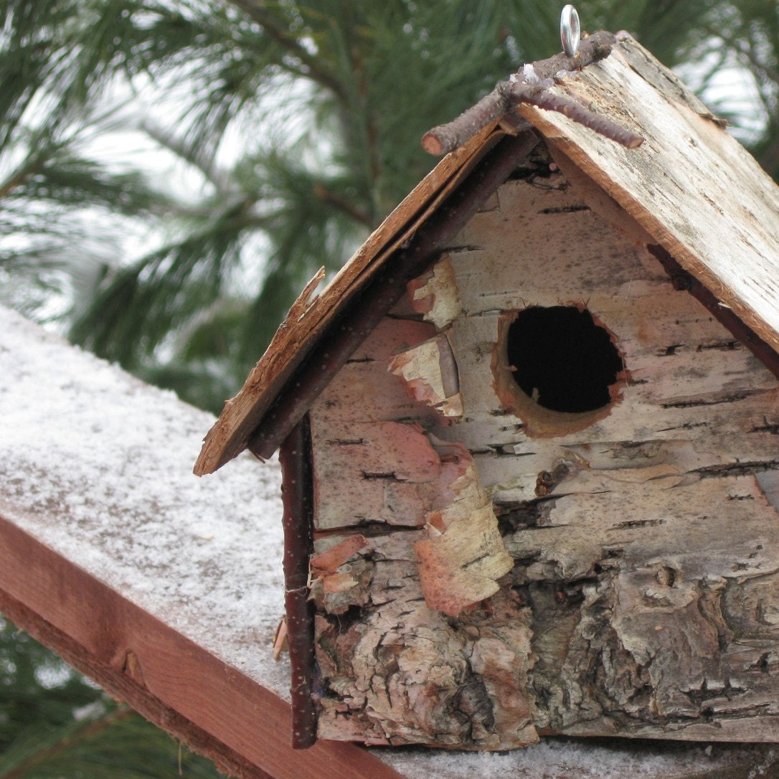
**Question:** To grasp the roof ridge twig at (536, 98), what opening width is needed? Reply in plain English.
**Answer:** I'd put it at 0.009 m.

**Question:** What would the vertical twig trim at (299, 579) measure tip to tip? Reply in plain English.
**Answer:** Estimated 0.092 m.

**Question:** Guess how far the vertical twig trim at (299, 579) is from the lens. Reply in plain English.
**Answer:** Roughly 0.488 m.

